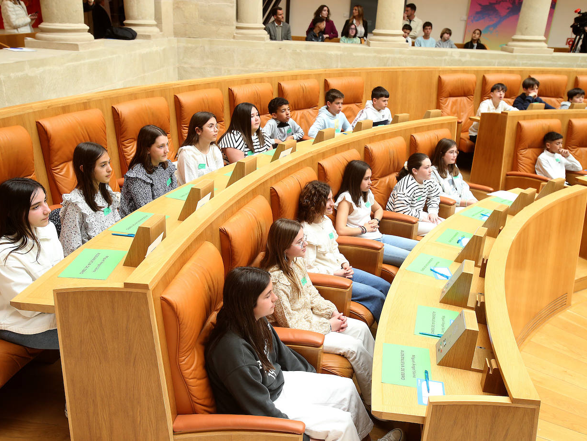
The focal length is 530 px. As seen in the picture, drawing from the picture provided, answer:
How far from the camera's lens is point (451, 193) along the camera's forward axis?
13.5ft

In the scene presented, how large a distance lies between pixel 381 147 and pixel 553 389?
1.89m

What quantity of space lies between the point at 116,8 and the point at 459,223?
8404 mm

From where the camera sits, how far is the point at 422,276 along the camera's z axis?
8.09 ft

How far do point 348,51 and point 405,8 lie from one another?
4714mm

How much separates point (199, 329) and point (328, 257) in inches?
49.0

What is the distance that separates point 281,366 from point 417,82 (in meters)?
5.11

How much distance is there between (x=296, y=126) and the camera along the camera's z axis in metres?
4.80

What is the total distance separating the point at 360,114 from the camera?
5.36 meters

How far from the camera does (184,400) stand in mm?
1645

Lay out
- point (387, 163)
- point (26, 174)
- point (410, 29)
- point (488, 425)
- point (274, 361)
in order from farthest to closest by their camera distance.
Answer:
point (410, 29)
point (387, 163)
point (26, 174)
point (274, 361)
point (488, 425)

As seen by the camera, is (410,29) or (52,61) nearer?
(52,61)

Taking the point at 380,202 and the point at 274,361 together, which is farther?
the point at 380,202

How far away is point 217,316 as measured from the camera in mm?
1787

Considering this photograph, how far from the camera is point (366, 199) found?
335cm

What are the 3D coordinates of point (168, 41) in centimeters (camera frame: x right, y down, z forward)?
(-145, -209, 611)

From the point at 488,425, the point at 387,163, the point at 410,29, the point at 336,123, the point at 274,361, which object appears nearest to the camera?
the point at 488,425

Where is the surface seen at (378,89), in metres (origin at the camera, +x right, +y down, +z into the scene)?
(0.86, -1.32, 5.31)

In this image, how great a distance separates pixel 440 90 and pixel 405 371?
529 centimetres

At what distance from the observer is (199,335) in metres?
1.69

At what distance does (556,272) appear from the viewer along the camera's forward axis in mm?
3322

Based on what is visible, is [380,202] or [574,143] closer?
[380,202]

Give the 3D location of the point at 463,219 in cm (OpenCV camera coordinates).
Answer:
(105, -1, 328)
